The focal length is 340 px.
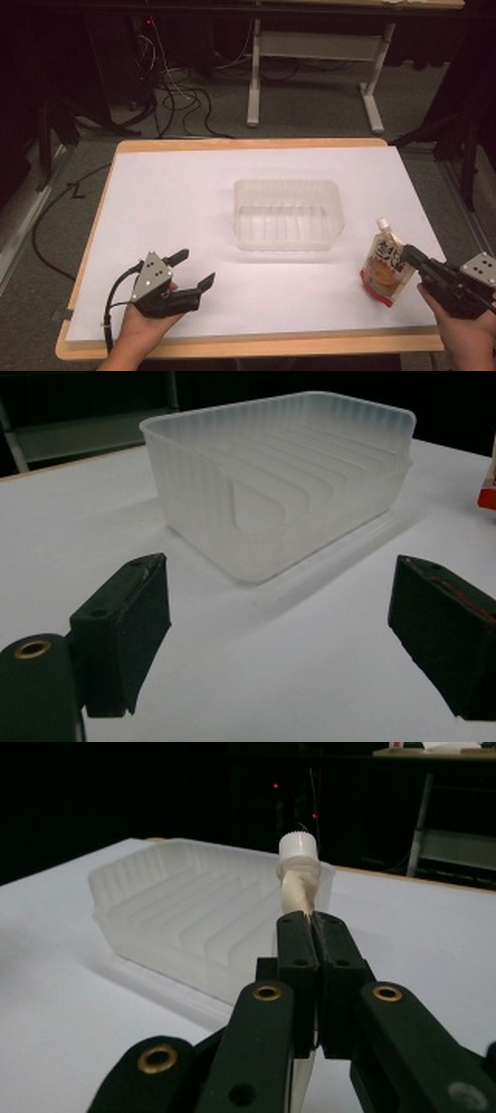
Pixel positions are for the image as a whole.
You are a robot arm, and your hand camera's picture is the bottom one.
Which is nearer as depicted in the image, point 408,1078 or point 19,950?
point 408,1078

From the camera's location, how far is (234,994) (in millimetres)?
287

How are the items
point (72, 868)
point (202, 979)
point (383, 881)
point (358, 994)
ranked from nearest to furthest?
point (358, 994)
point (202, 979)
point (383, 881)
point (72, 868)

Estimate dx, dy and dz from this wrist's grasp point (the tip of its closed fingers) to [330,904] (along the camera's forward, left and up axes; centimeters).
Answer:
(33.2, -9.2, 3.7)

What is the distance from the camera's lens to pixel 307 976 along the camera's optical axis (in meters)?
0.077

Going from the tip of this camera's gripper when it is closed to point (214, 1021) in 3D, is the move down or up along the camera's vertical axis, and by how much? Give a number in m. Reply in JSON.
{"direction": "down", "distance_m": 0.074}

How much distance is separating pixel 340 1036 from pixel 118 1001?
0.955ft

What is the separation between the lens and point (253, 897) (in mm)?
368

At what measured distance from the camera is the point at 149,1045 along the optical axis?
6.1cm

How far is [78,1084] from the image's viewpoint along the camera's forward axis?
256 mm

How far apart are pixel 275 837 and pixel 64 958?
1.741 meters

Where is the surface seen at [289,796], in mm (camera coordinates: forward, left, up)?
(1987, -247, 780)

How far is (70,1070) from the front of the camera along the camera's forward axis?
0.877ft

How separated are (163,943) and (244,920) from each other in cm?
7.6

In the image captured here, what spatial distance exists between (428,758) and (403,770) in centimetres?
7.9

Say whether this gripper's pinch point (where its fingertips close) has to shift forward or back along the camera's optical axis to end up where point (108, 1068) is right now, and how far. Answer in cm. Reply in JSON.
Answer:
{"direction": "forward", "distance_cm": 15.3}

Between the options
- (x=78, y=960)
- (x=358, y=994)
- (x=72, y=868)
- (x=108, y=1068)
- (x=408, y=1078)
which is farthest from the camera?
(x=72, y=868)

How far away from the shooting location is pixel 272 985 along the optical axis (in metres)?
0.073

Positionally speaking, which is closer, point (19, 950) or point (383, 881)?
point (19, 950)

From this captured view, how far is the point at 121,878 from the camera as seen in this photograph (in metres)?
0.388

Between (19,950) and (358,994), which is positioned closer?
(358,994)

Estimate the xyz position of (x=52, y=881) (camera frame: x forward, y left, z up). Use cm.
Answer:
(59.0, 32.5, 7.6)

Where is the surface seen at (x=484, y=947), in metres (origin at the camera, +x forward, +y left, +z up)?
(0.339, -0.254, -0.021)

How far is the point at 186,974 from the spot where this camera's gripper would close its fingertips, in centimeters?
22.3

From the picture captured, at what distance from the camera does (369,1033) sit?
6.3 cm

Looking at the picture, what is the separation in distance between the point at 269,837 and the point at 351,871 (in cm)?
150.1

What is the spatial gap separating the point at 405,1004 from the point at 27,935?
0.489 m
